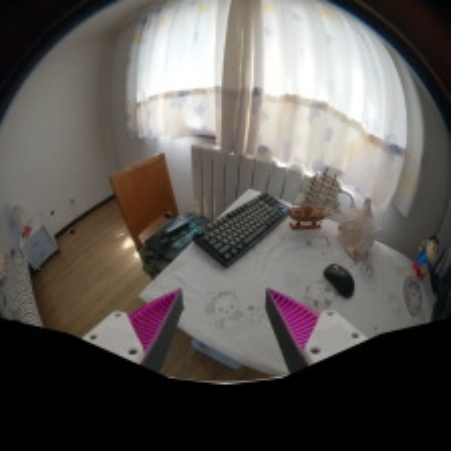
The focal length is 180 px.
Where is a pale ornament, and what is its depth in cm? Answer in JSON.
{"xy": [357, 230], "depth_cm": 48.2}
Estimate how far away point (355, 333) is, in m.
0.061
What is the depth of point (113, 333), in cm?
6.8
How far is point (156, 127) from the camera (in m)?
0.999
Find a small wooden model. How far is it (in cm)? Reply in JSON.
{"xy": [313, 202], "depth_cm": 52.5}
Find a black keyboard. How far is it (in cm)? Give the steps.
Location: (240, 226)
Endpoints: (229, 211), (254, 244)
Span in the image = sqrt((254 - 229)^2 + (244 - 211)^2) = 41 px
Real span: about 13.1 cm
Distance from the camera = focal length * real span / span in the image = 180 * 13.1 / 41 = 57.5 cm
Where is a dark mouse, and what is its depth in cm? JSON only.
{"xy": [337, 280], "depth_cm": 40.3}
